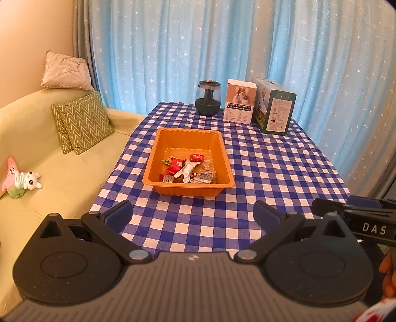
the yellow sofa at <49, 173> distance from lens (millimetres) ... 930
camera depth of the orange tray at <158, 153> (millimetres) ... 540
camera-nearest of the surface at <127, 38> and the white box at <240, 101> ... white box at <240, 101>
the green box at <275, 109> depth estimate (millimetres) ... 714
